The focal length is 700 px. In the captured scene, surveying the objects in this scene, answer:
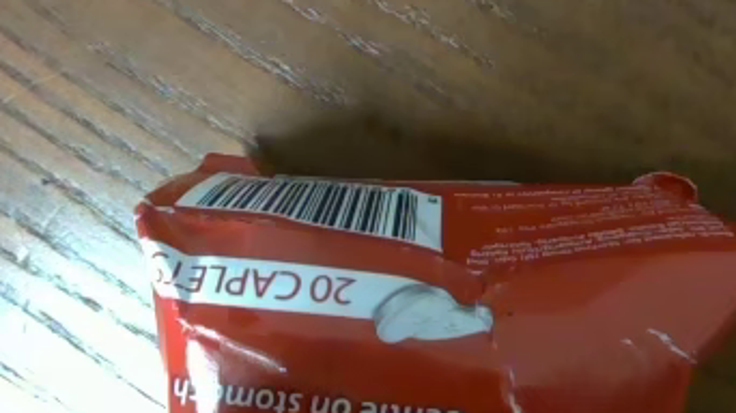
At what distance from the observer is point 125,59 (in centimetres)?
11.0

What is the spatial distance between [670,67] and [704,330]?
0.04 metres

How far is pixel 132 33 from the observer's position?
0.11 metres

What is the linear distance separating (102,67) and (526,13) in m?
0.07

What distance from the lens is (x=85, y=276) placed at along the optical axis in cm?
11.6

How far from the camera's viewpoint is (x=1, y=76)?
0.371 ft

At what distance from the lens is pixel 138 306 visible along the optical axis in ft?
0.38

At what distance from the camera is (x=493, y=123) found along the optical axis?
0.10 m

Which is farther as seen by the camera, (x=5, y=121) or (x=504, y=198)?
(x=5, y=121)

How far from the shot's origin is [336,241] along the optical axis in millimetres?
73

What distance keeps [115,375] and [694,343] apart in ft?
0.30

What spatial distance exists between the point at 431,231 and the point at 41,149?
0.232ft

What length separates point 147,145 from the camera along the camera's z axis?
11.1 centimetres

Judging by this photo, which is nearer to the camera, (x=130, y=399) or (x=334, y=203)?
(x=334, y=203)

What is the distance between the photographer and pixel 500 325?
0.221ft

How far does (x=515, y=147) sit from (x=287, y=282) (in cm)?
4.8

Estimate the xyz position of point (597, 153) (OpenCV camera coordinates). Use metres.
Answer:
(0.034, -0.008, 0.102)

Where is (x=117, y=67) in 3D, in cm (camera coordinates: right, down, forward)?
(-3.8, -2.1, 11.1)

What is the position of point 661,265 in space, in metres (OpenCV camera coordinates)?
(0.030, 0.006, 0.070)

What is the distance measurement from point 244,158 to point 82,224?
1.16 inches

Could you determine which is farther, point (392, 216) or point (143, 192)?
point (143, 192)
